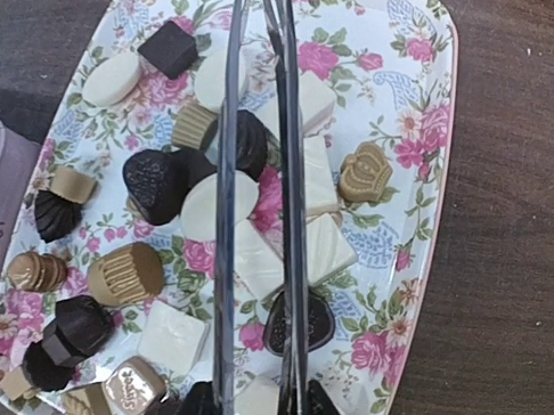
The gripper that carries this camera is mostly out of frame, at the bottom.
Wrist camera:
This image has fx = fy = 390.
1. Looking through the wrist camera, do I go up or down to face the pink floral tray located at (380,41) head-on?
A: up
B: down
A
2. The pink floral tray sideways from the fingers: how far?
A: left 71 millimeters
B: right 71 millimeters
B
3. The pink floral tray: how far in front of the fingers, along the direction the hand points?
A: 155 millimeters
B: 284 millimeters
A
